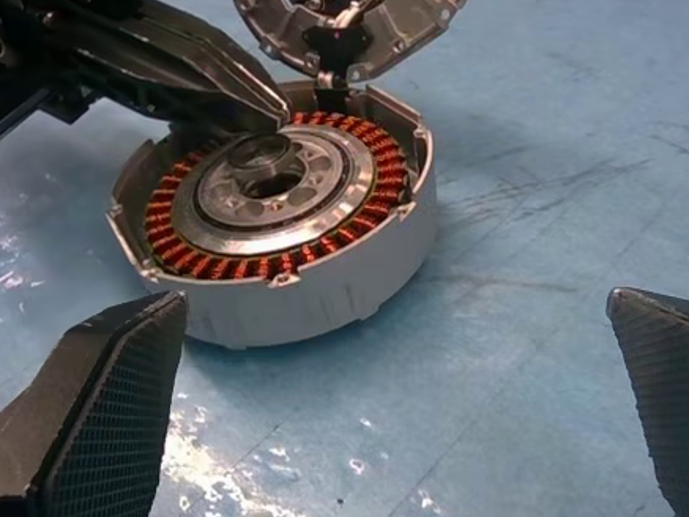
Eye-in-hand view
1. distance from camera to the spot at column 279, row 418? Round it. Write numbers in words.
Sixteen centimetres.
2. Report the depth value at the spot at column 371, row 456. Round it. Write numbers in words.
Fifteen centimetres.
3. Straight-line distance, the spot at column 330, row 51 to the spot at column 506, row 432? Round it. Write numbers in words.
Thirteen centimetres.
